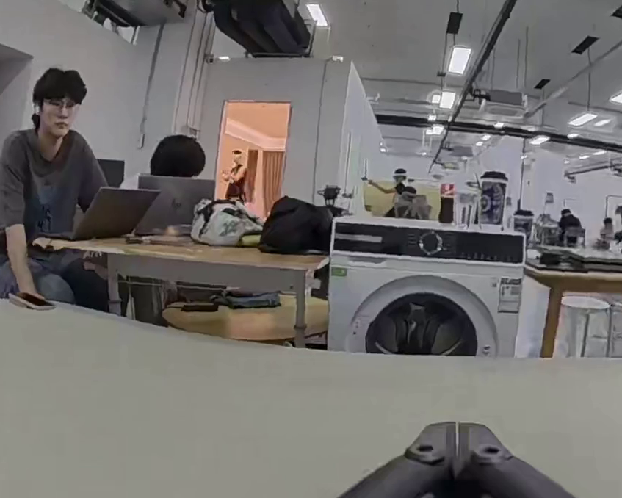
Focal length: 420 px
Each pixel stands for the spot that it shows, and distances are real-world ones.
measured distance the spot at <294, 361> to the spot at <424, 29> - 8.59 meters
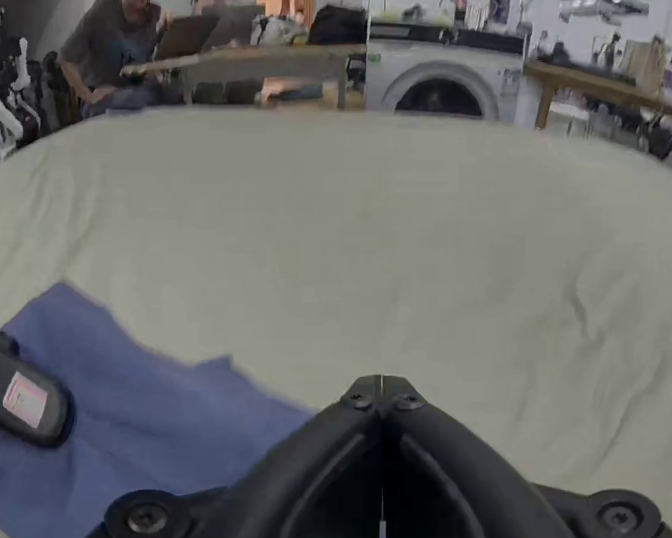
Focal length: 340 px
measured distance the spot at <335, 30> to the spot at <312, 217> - 1.01 meters
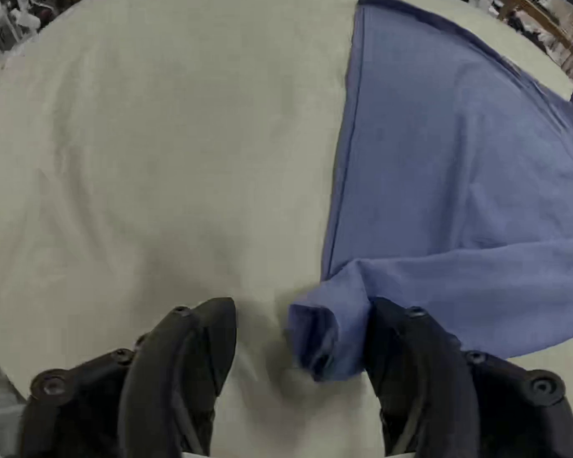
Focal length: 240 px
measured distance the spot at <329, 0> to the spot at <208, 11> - 0.17 meters
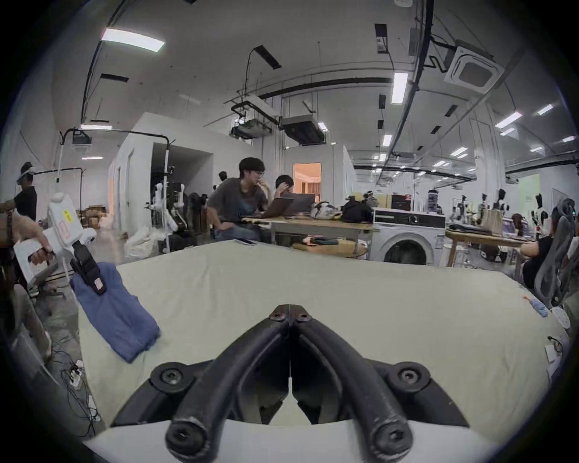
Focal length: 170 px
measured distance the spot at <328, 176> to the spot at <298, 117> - 2.37 meters
